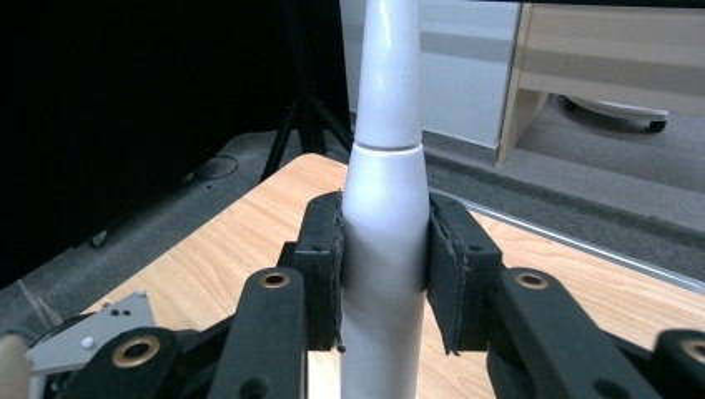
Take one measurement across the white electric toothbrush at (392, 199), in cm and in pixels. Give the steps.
Physical size ≈ 2.1 cm
Edge pixels: (343, 199), (428, 199)
Apparent size = 428 - 343 = 85 px
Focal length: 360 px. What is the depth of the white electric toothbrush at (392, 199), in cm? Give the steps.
Distance from the camera = focal length × physical size / apparent size = 360 × 2.1 / 85 = 8.9 cm
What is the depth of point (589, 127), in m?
1.510
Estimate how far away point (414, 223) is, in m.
0.087
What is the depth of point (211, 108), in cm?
144.7
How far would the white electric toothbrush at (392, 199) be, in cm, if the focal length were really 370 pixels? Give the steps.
Distance from the camera = focal length × physical size / apparent size = 370 × 2.1 / 85 = 9.1 cm
